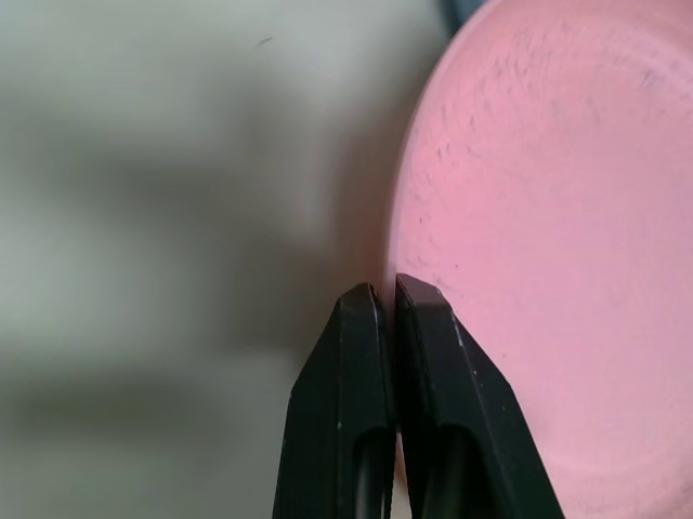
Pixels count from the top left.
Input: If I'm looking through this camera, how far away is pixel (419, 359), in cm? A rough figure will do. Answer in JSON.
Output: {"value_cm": 7}
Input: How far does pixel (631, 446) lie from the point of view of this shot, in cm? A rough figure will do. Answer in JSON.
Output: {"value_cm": 15}
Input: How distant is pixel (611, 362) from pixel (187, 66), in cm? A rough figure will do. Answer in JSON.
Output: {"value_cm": 16}
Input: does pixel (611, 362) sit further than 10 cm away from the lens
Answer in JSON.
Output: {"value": true}
